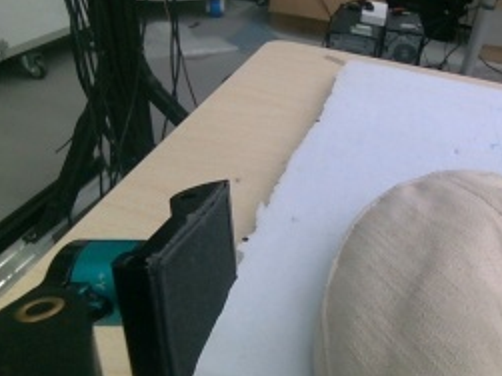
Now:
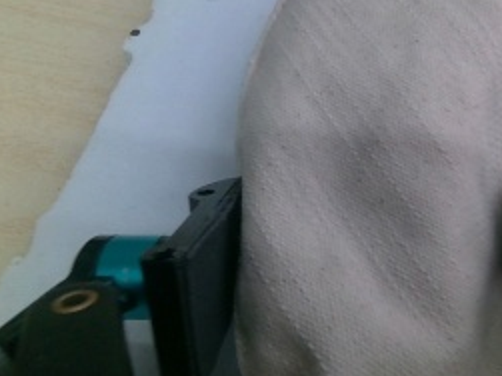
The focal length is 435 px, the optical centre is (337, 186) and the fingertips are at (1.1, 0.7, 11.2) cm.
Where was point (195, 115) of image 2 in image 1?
[285, 296]
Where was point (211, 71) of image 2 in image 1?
[295, 267]
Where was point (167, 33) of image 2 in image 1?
[265, 241]
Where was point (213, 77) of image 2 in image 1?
[297, 271]
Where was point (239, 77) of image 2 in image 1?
[316, 271]
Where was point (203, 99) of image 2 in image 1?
[290, 286]
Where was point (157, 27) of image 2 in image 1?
[259, 236]
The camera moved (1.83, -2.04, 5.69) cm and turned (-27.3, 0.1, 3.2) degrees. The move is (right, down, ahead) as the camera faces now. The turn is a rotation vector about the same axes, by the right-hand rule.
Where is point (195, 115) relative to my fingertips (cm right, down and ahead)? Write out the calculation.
Match in image 1: (285, 296)
Lens distortion: small
Without the rotation = (285, 296) rotated by (27.3, -0.1, -3.2) degrees = (285, 88)
Shift in x = 285 - 195 = 90 px
Pixels from centre = 285 - 337 = -52 px
Depth = (focal length * move right - pixels from centre * move ahead) / shift = (435 * 1.83 - (-52) * 5.69) / 90 = (796.05 - (-295.88)) / 90 = 1091.93 / 90 = 12.1 cm
Right of the camera = (x - centre x) * depth / focal length = (195 - 337) * 12.1 / 435 = -3.9 cm
Down from the camera = (y - centre y) * depth / focal length = (115 - 186) * 12.1 / 435 = -2.0 cm
Offset = (right, down, depth) - fingertips = (-3.9, -2.0, 12.1) - (1.1, 0.7, 11.2) = (-5.0, -2.7, 0.9) cm
If I closed now, would that point be between the fingertips? no
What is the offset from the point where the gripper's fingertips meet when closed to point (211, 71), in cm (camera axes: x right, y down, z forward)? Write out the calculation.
Match in image 1: (295, 267)
Lens distortion: small
Without the rotation = (295, 267) rotated by (27.3, -0.1, -3.2) degrees = (292, 58)
Shift in x = 292 - 211 = 81 px
Pixels from centre = 292 - 337 = -45 px
Depth = (focal length * move right - pixels from centre * move ahead) / shift = (435 * 1.83 - (-45) * 5.69) / 81 = (796.05 - (-256.05)) / 81 = 1052.1 / 81 = 13.0 cm
Right of the camera = (x - centre x) * depth / focal length = (211 - 337) * 13.0 / 435 = -3.8 cm
Down from the camera = (y - centre y) * depth / focal length = (71 - 186) * 13.0 / 435 = -3.4 cm
Offset = (right, down, depth) - fingertips = (-3.8, -3.4, 13.0) - (1.1, 0.7, 11.2) = (-4.9, -4.1, 1.8) cm
If I closed now, would that point be between the fingertips? no
